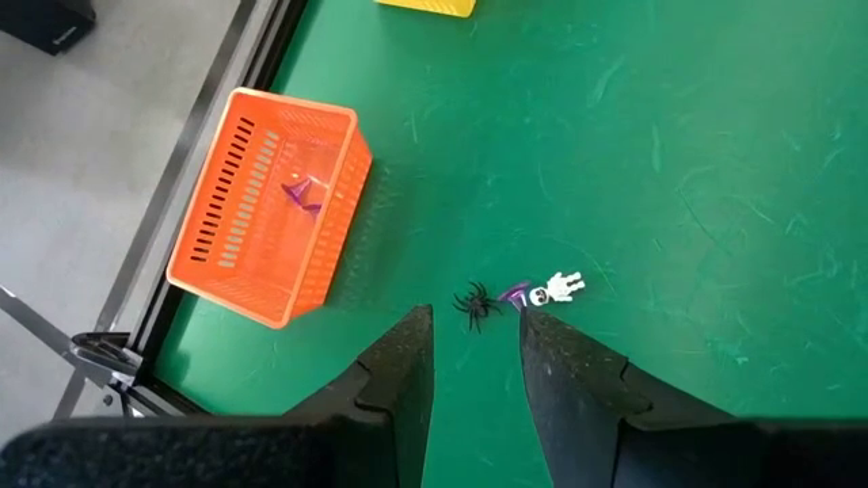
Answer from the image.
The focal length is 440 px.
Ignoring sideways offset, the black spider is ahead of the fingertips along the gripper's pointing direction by 17.4 cm.
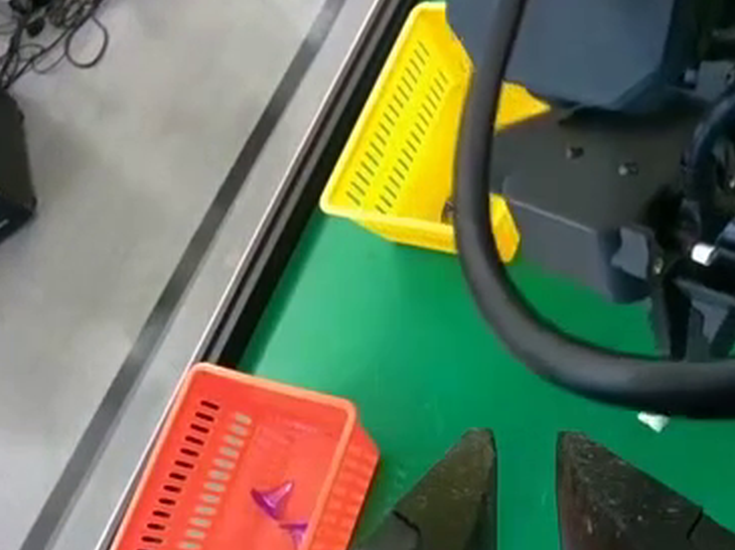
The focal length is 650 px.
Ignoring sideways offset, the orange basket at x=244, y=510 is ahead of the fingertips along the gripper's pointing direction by 22.4 cm.
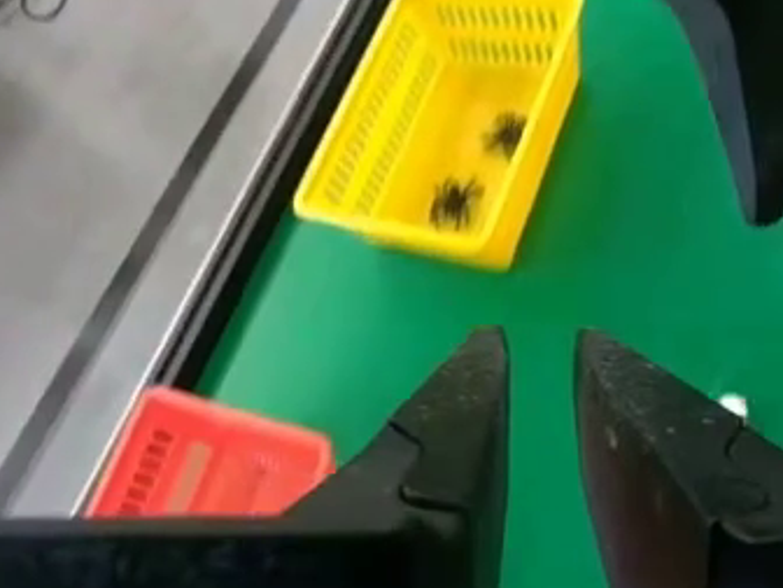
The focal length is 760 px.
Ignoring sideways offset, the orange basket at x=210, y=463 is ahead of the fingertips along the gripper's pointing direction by 22.6 cm.
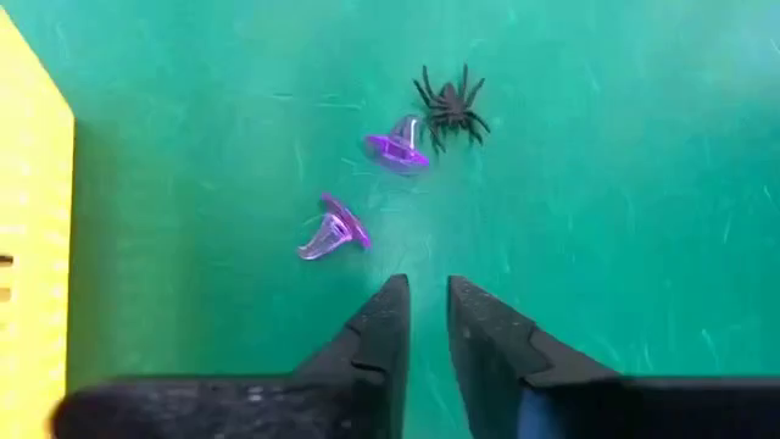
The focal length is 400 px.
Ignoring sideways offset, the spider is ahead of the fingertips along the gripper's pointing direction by 5.8 cm.
